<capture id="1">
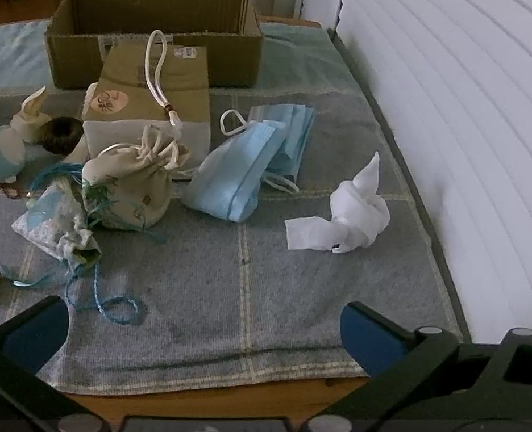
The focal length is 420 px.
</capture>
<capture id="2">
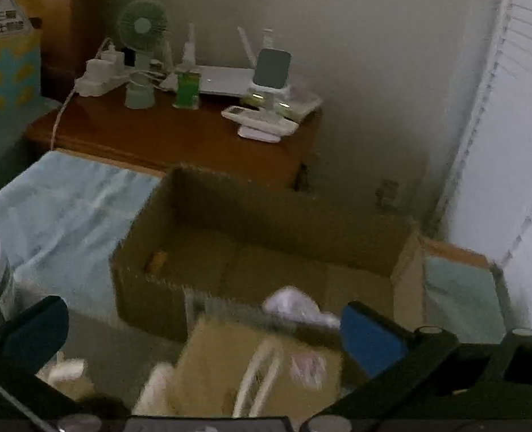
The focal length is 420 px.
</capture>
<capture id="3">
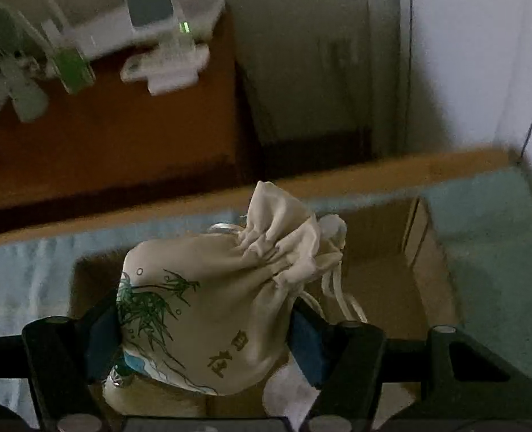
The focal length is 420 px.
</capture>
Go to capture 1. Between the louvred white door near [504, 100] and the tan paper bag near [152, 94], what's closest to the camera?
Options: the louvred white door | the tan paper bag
the louvred white door

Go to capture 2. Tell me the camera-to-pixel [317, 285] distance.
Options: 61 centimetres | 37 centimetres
37 centimetres

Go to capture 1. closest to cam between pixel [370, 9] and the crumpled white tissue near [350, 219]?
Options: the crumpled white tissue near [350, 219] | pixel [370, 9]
the crumpled white tissue near [350, 219]

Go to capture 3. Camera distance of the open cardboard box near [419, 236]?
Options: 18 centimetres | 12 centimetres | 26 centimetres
26 centimetres

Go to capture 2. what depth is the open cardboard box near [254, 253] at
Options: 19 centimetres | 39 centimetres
39 centimetres

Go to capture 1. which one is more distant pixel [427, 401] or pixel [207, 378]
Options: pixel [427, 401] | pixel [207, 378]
pixel [207, 378]

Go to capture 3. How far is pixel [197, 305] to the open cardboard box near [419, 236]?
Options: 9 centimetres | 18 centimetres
18 centimetres

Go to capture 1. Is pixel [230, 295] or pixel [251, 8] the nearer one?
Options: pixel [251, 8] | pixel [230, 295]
pixel [230, 295]

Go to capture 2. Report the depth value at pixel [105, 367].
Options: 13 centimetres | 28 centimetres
28 centimetres

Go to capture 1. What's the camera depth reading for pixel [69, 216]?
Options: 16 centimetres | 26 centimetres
26 centimetres

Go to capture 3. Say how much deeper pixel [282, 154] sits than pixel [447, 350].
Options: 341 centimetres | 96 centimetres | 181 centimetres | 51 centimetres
96 centimetres

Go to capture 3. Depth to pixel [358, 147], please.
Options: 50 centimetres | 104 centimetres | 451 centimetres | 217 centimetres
104 centimetres

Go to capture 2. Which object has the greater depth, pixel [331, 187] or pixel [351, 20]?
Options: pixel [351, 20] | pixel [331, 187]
pixel [331, 187]

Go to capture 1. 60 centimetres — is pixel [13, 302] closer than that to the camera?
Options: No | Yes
Yes

